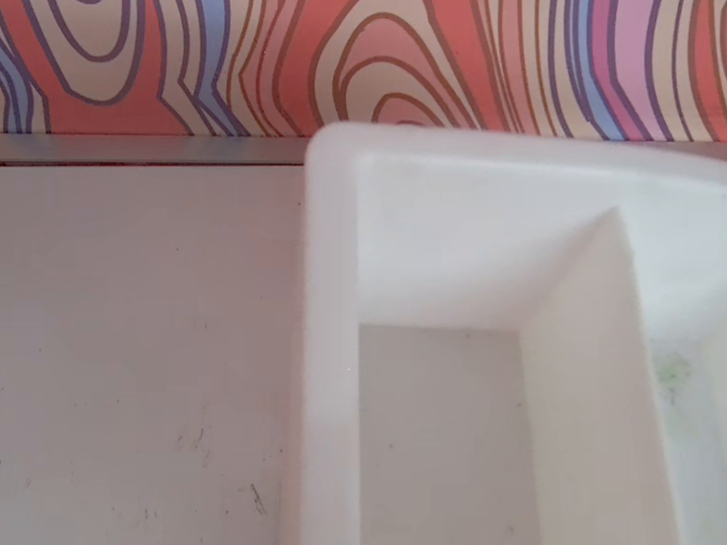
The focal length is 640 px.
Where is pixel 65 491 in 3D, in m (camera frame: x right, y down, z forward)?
(-0.159, 0.110, 0.322)

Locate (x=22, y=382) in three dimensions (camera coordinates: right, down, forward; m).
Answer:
(-0.192, 0.059, 0.345)

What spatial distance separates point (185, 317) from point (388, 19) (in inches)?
8.37

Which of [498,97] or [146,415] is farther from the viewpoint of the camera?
[498,97]

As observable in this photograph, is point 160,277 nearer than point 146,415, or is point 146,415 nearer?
point 146,415

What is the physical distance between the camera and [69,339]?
362 mm

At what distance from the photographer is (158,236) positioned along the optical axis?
1.321 feet

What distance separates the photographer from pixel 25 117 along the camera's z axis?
43.2cm

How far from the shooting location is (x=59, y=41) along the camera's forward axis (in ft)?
1.287

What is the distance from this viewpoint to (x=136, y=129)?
0.453 meters

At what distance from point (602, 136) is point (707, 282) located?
380mm

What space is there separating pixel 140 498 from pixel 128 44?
25.5cm

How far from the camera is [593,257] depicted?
0.530ft

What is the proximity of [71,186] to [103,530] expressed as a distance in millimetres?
206

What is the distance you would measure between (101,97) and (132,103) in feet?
0.067

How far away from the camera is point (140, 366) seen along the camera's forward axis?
36.2 cm

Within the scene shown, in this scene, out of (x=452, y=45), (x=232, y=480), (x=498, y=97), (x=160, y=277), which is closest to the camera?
(x=232, y=480)

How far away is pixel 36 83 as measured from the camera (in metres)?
0.414

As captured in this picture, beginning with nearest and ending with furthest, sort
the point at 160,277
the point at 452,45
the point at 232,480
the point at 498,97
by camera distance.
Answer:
the point at 232,480 < the point at 160,277 < the point at 452,45 < the point at 498,97

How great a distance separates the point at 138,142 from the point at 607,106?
13.47 inches

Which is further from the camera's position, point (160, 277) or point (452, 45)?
point (452, 45)

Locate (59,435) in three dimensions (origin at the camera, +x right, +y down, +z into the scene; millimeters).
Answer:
(-167, 84, 335)

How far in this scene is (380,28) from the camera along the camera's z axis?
0.422m
